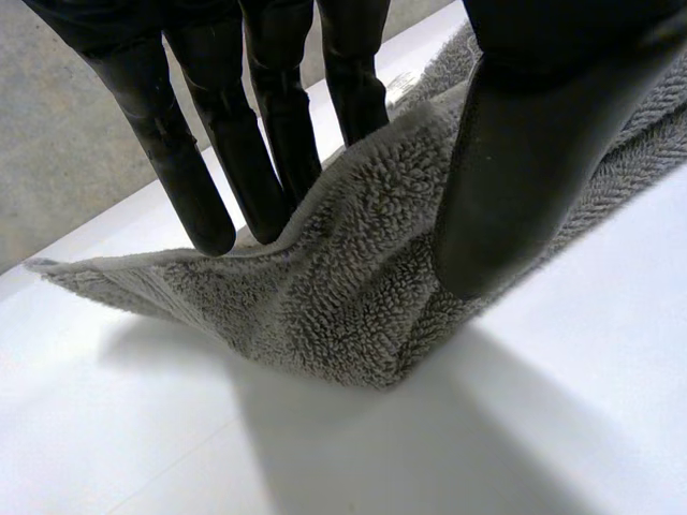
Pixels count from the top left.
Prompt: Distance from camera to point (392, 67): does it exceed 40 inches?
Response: no

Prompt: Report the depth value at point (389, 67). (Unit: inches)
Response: Point (389, 67) sits about 22.0 inches away.

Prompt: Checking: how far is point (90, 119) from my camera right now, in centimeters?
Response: It's about 56.0 centimeters away.

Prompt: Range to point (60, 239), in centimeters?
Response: Roughly 58.2 centimeters.

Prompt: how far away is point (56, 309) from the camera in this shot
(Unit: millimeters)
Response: 340 millimeters from the camera.

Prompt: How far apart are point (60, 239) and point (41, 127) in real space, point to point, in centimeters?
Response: About 15.0 centimeters, straight-line.

